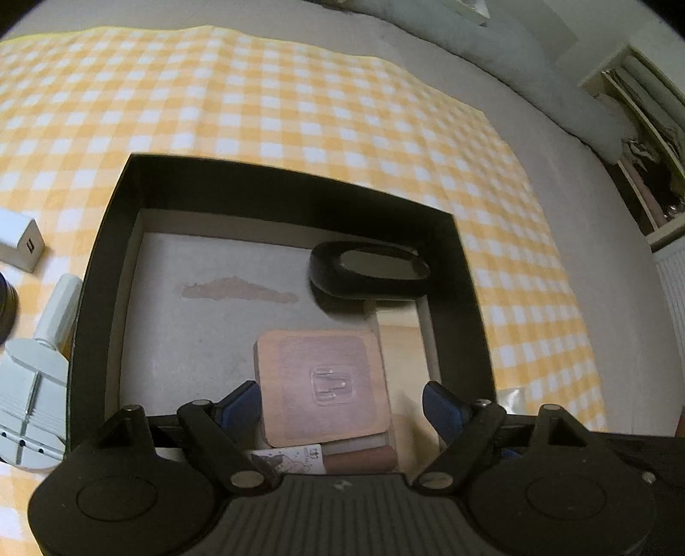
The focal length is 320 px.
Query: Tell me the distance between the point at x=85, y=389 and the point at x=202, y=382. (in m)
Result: 0.061
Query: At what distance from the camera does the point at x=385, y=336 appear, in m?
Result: 0.190
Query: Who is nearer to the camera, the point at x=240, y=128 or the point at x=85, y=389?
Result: point at x=85, y=389
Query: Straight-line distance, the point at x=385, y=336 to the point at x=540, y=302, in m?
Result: 0.236
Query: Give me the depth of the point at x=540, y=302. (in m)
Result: 0.313
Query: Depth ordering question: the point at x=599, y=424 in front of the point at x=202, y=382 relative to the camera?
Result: no
